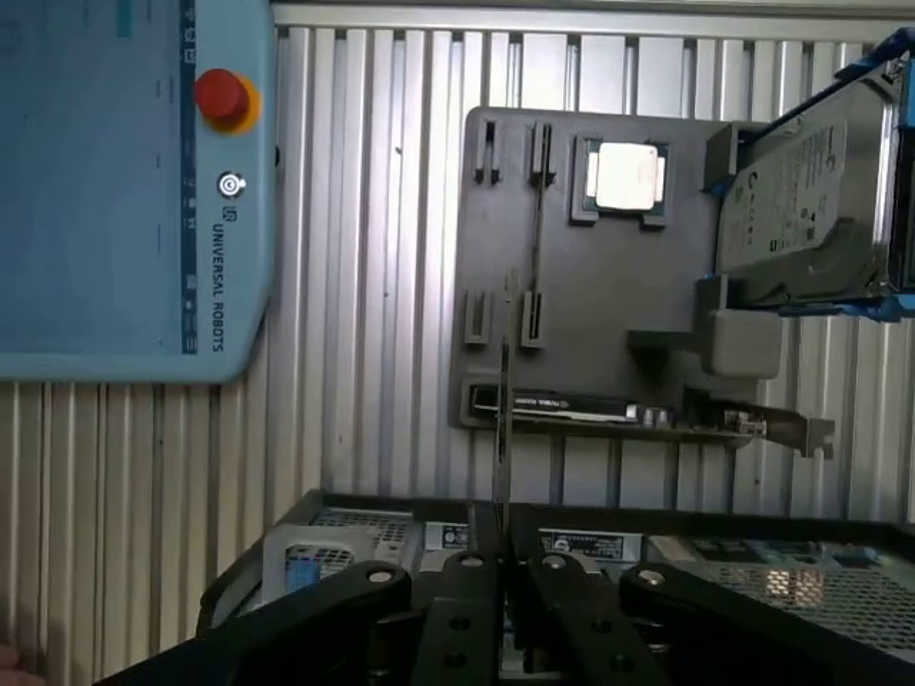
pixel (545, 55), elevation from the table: 0.0 cm
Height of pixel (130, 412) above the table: 0.0 cm
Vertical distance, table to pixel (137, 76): 3.7 cm
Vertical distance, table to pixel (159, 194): 3.6 cm
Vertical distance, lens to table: 38.7 cm
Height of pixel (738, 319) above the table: 14.5 cm
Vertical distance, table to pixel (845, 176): 13.4 cm
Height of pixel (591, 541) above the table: 1.9 cm
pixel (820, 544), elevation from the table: 2.7 cm
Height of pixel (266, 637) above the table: 30.7 cm
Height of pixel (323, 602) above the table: 29.7 cm
